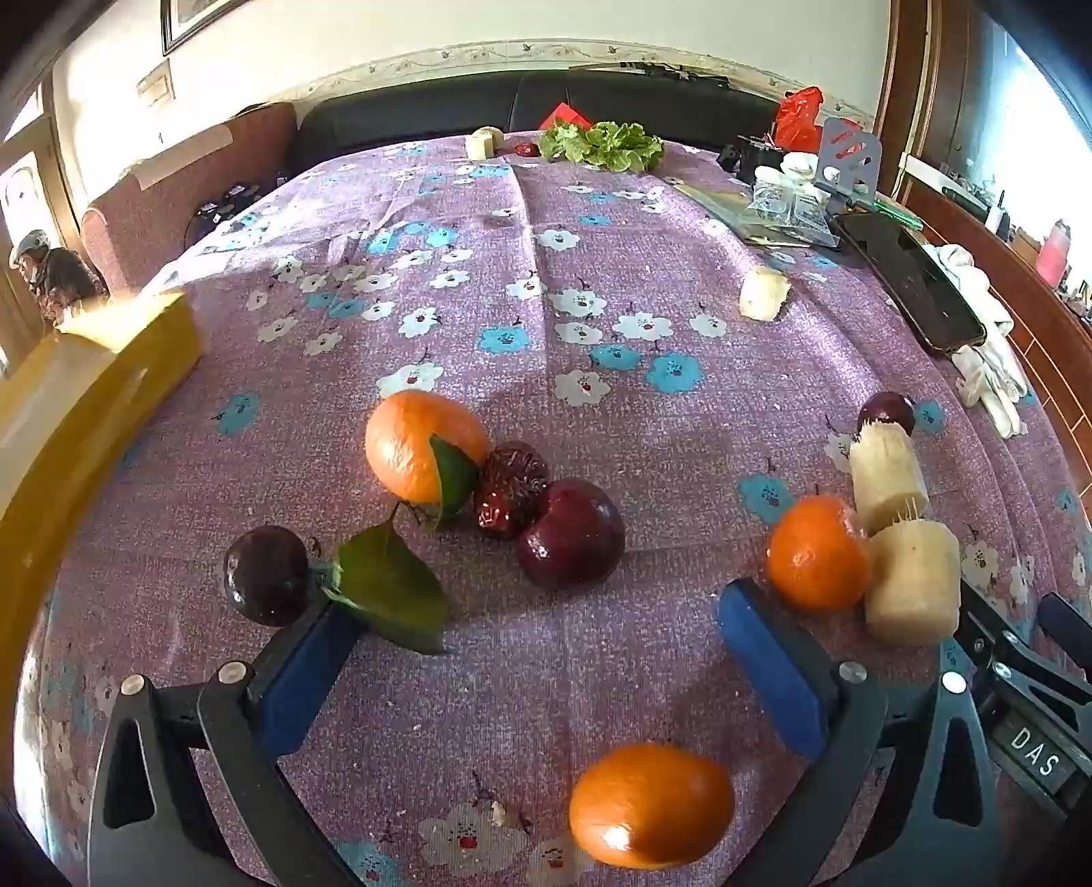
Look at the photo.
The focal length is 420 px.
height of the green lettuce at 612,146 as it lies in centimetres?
4.3
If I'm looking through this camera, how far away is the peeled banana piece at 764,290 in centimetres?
17.5
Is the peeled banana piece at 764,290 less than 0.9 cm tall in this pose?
No
